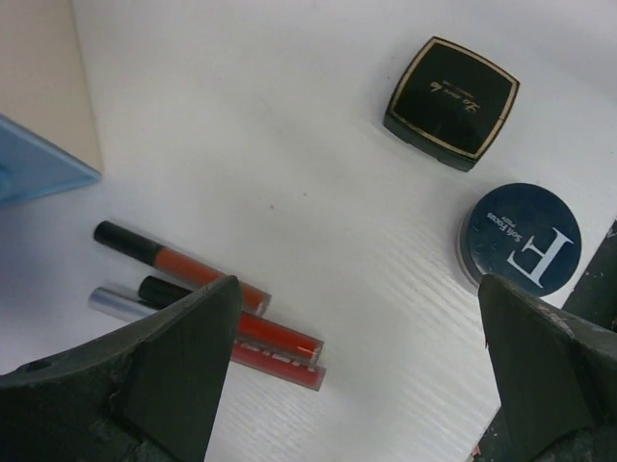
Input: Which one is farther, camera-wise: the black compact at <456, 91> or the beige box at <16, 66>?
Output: The black compact, I'd say.
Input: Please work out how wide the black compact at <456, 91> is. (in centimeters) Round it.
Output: I'd estimate 7 centimeters.
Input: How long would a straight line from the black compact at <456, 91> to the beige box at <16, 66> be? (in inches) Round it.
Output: ~9 inches
